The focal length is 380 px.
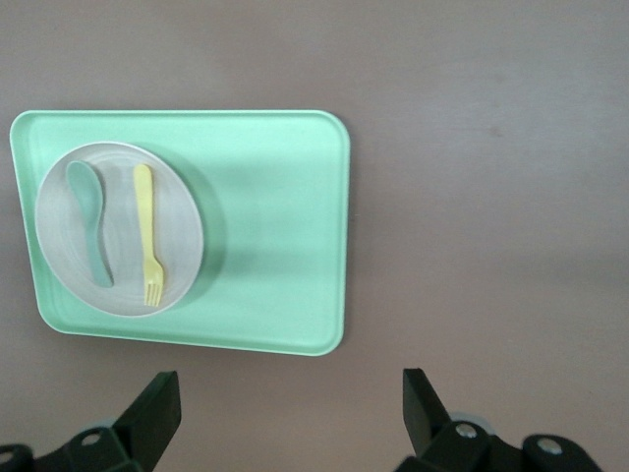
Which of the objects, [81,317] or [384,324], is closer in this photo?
[384,324]

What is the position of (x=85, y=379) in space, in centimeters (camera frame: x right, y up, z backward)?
(-30.7, -18.8, -49.9)

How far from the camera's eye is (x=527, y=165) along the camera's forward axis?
36.6 cm

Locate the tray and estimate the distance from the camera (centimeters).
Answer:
(285, 247), 41.6 centimeters

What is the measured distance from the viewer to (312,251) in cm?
41.2

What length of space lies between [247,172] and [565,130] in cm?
31.3

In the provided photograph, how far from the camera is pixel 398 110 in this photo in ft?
1.216

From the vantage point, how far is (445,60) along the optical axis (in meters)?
0.354

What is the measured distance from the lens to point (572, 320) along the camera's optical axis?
393 millimetres

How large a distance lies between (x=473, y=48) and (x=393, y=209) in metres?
0.166

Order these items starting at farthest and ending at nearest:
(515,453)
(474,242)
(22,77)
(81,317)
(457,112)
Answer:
(81,317) > (22,77) > (474,242) > (457,112) > (515,453)

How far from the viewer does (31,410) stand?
52.2 centimetres

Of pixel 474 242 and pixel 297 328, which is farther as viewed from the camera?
pixel 297 328

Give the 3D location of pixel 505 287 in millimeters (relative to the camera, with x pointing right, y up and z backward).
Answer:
(197, -52, -395)

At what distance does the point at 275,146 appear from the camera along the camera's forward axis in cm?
39.2

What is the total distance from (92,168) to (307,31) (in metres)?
0.276

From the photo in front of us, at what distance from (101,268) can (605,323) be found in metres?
0.560

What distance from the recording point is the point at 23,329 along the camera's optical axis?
1.616ft
